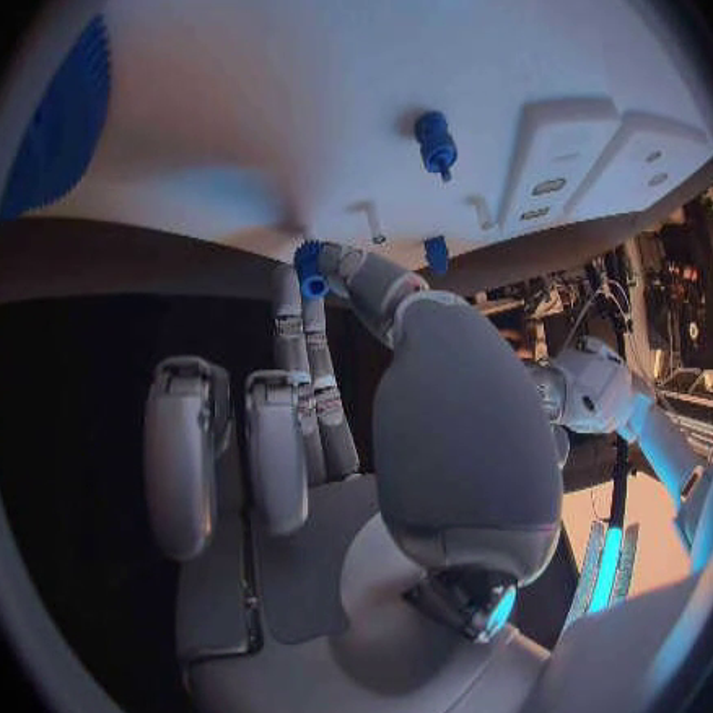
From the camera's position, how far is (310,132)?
62 mm

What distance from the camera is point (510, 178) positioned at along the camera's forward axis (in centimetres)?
9.4

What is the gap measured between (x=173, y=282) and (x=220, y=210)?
0.330ft

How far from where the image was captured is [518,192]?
0.326 feet

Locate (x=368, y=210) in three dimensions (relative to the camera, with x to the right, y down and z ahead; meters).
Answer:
(0.007, -0.067, 0.116)

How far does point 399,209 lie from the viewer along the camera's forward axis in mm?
123

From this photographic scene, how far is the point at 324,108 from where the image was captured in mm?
54

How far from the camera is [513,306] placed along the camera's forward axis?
1270 mm

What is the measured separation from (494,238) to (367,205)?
151 mm

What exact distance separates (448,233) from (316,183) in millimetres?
124

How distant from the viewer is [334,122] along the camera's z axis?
6.0 cm

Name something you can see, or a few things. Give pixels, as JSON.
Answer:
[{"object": "small blue plastic peg", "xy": [311, 269]}]

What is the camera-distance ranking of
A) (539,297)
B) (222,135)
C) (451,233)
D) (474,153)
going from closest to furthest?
(222,135) → (474,153) → (451,233) → (539,297)

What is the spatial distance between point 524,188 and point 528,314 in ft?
5.055

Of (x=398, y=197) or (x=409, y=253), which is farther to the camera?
(x=409, y=253)

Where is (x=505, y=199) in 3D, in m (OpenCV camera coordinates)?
(0.103, -0.087, 0.116)

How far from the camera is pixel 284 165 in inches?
2.87

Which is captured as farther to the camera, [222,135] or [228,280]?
[228,280]
